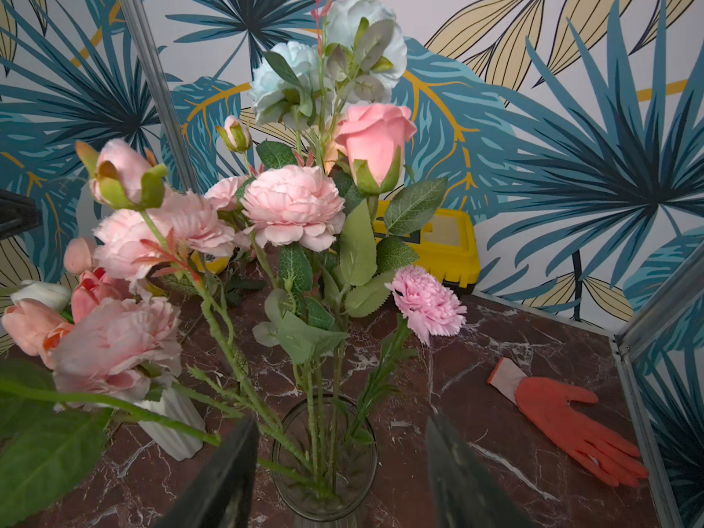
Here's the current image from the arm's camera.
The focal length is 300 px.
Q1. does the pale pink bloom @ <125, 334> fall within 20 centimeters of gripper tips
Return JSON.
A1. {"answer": true}

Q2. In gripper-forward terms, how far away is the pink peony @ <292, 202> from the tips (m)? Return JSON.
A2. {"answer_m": 0.130}

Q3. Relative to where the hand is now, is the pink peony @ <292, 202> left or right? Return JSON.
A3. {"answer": "left"}

